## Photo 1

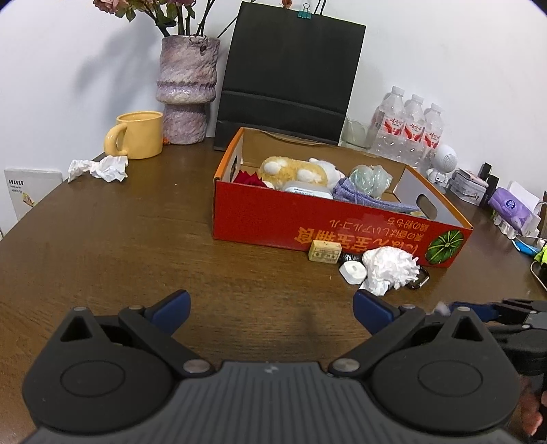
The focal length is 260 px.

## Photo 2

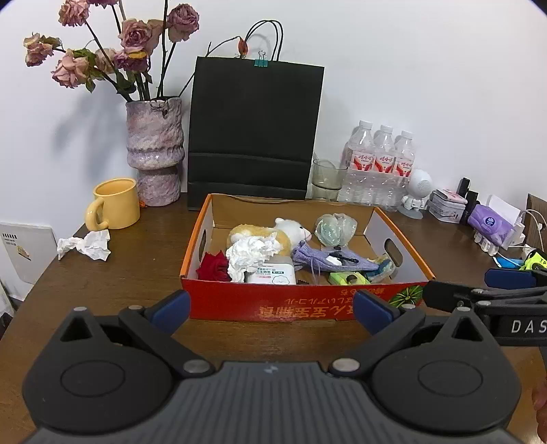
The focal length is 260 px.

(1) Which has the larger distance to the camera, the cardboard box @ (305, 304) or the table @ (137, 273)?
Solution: the table
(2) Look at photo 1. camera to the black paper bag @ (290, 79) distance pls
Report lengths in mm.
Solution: 437 mm
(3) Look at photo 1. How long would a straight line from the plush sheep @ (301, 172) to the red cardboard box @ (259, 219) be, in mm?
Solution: 113 mm
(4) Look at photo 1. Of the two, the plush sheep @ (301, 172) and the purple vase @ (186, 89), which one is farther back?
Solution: the purple vase
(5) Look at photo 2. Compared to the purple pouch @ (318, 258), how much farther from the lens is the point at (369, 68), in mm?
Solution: 145 mm
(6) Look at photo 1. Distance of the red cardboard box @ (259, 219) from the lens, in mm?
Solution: 255 mm
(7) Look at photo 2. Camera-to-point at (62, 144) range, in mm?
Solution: 530 mm
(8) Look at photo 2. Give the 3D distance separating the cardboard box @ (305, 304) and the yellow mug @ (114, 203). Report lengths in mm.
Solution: 387 mm
